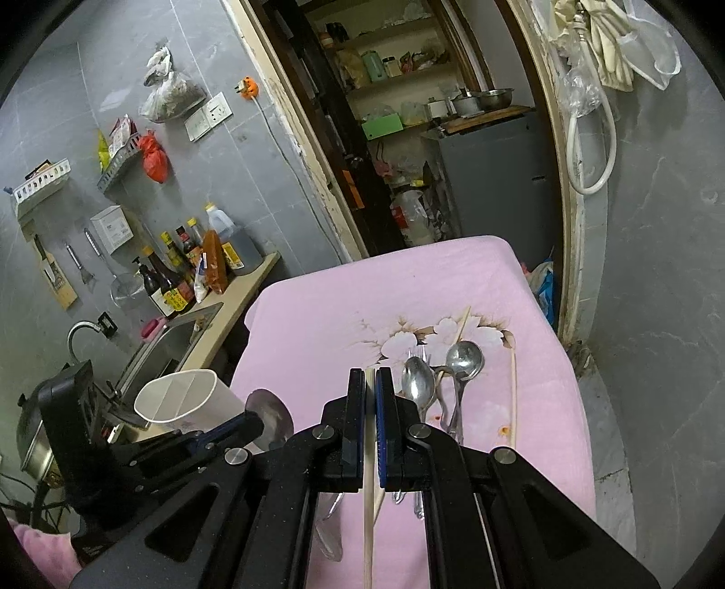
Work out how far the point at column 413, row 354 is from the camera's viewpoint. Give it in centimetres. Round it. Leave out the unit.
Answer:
35
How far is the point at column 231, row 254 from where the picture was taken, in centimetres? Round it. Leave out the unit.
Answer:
78
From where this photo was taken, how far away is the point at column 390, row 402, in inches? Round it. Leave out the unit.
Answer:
4
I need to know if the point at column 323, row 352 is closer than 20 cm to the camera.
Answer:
no
